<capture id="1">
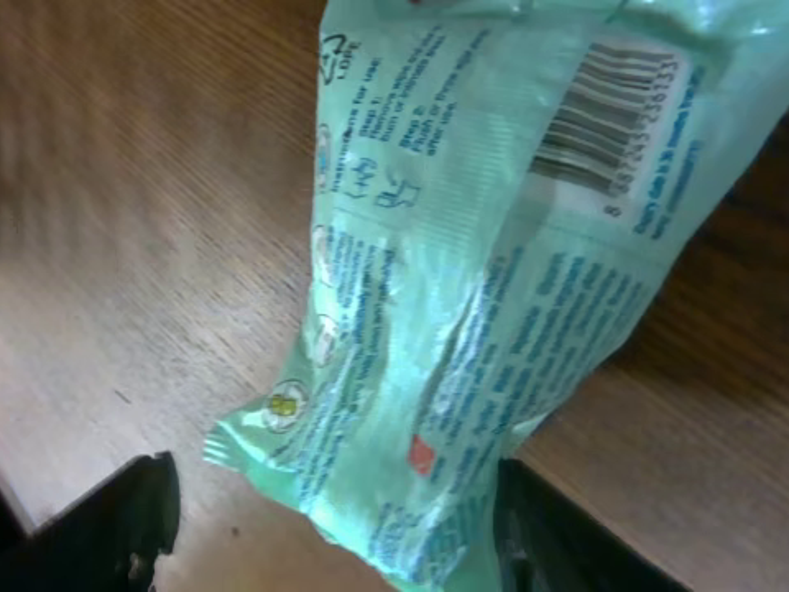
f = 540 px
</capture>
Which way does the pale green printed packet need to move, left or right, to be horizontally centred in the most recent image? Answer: left
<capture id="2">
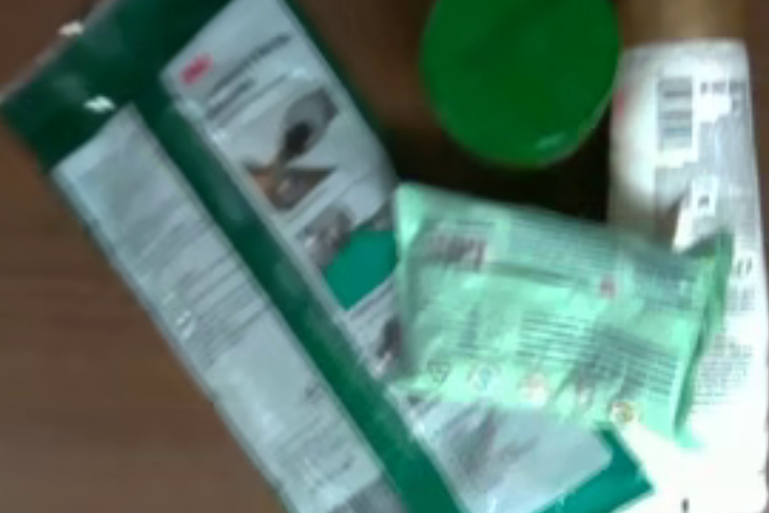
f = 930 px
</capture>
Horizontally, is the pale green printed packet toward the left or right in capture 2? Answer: right
